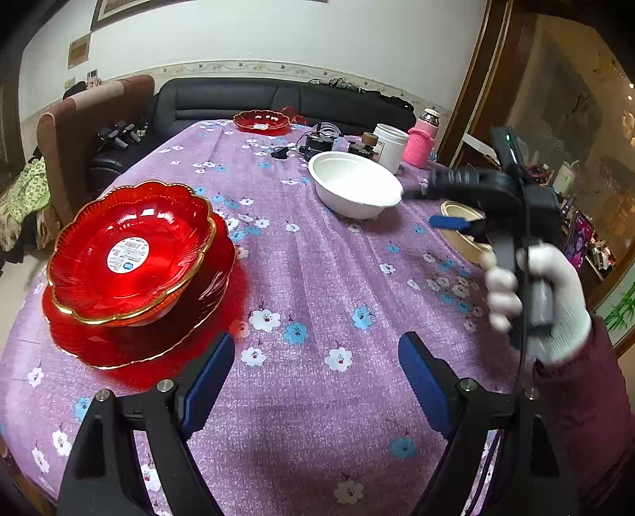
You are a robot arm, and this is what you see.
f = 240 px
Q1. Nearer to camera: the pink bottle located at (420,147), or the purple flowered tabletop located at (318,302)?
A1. purple flowered tabletop

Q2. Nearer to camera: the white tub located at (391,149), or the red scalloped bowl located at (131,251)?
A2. red scalloped bowl

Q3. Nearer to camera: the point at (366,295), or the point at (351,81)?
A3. point at (366,295)

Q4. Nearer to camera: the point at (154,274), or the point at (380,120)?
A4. point at (154,274)

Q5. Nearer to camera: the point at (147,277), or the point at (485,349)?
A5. point at (147,277)

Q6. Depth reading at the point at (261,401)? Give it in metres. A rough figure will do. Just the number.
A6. 0.16

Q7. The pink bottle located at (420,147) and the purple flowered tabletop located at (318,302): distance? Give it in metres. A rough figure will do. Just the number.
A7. 0.60

